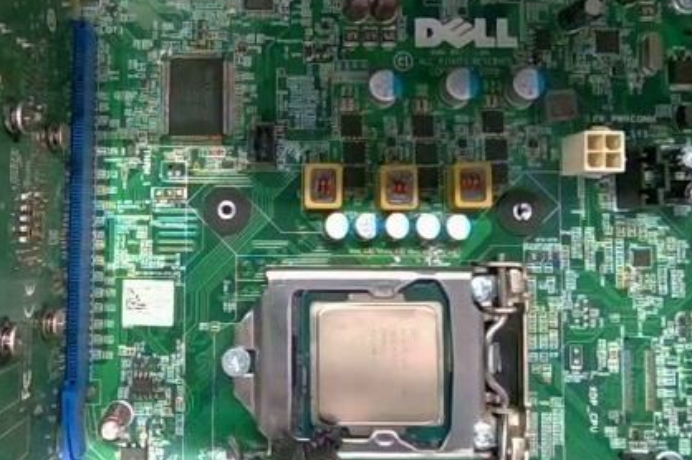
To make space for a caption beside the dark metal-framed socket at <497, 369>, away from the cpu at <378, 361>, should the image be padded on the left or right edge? right
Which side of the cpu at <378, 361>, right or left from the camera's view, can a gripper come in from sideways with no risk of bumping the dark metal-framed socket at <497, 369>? left
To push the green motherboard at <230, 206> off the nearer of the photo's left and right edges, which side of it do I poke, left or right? right
